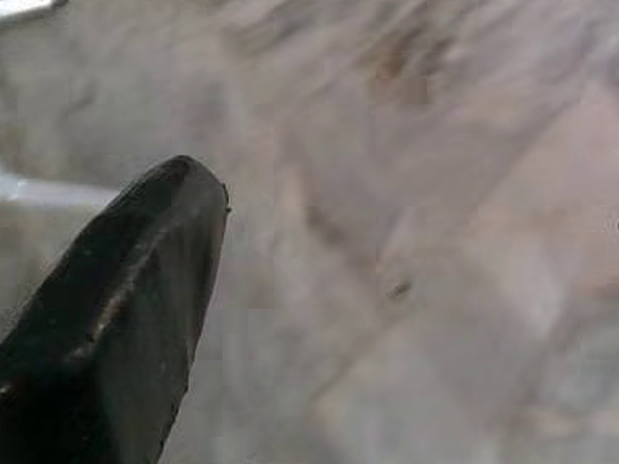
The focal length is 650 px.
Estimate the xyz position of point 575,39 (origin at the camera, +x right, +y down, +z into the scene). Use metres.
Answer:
(0.424, -0.308, 0.984)

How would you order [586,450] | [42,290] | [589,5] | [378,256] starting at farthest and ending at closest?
[589,5] → [378,256] → [586,450] → [42,290]

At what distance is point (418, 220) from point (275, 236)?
18.8 cm

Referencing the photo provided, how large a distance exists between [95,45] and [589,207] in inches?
30.23

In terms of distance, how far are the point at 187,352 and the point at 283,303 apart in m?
0.741

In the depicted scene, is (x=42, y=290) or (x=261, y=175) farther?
(x=261, y=175)

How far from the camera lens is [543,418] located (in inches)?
29.29

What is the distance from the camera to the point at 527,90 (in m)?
0.938

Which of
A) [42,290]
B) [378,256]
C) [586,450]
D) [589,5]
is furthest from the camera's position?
[589,5]

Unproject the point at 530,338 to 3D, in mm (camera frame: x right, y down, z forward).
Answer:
(270, 130, 788)

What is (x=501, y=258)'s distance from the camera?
82.9 centimetres

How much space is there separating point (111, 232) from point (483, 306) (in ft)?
2.539

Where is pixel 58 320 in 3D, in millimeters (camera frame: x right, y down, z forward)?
(-23, 8, 64)

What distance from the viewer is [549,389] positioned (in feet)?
2.491

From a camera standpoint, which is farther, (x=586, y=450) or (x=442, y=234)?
(x=442, y=234)

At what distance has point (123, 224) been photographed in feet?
0.259

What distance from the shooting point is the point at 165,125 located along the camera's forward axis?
936 millimetres

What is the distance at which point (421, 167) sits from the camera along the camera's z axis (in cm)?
89.0

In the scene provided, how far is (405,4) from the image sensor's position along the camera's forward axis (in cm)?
103.2

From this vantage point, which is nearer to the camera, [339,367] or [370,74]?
[339,367]

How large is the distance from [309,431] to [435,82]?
1.718 ft

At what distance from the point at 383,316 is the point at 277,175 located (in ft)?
0.789

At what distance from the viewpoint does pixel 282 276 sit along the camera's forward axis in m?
0.841
